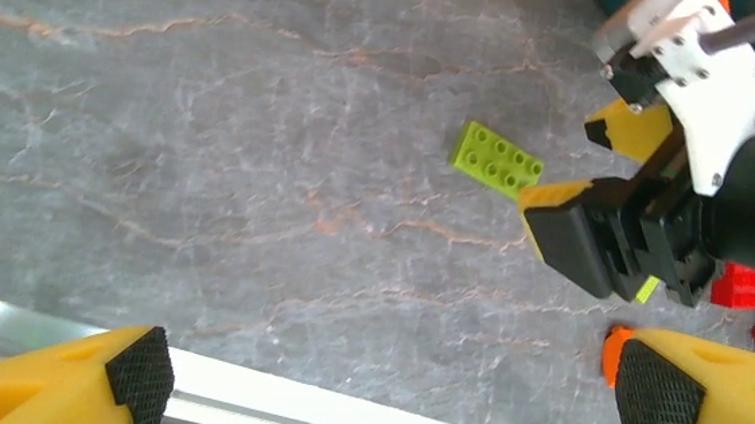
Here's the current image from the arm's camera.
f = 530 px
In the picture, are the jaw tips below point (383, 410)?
No.
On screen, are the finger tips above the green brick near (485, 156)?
No.
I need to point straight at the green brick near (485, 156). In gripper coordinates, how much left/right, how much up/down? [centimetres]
Aligning the claw with the green brick near (485, 156) in gripper coordinates takes 5.7 centimetres to the right and 7.5 centimetres down.
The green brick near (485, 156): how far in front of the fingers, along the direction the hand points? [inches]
9.3 inches.
